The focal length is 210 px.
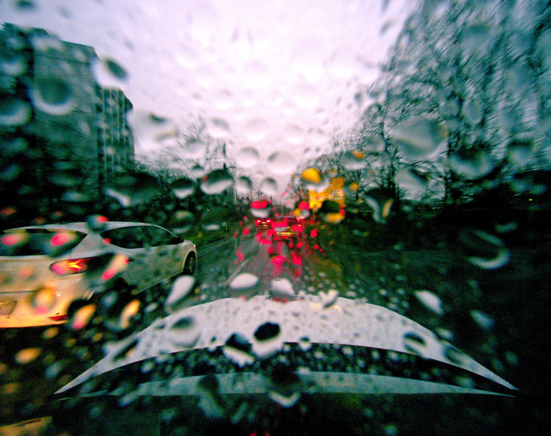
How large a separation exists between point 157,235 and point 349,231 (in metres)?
14.5

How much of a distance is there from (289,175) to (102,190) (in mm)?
54598

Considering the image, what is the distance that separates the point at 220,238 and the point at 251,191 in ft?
65.7

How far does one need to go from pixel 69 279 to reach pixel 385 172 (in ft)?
69.3

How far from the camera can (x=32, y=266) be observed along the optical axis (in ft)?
7.13

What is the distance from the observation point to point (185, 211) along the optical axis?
59869 millimetres

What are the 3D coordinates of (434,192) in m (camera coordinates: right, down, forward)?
(16.83, -2.63, 22.42)

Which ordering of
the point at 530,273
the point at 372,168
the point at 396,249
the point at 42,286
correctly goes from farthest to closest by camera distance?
1. the point at 372,168
2. the point at 396,249
3. the point at 530,273
4. the point at 42,286

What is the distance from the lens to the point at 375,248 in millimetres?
9178

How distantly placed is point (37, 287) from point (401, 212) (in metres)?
35.9

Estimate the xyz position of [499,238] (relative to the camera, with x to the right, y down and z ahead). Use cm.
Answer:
(1004, 97, 942)

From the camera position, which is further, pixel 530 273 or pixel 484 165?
pixel 484 165

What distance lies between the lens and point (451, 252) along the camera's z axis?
7.08m

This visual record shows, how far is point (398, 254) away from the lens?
7559mm

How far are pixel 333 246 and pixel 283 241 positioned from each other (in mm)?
2764

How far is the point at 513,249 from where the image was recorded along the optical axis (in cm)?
714

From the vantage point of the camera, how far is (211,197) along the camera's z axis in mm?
44369

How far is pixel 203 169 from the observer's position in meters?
13.9

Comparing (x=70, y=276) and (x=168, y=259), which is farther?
(x=168, y=259)

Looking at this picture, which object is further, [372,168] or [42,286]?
[372,168]

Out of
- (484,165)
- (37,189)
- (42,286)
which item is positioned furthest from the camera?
(37,189)

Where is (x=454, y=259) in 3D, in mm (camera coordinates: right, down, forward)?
(5290, 1261, 6220)

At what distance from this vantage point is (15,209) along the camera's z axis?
2193 cm
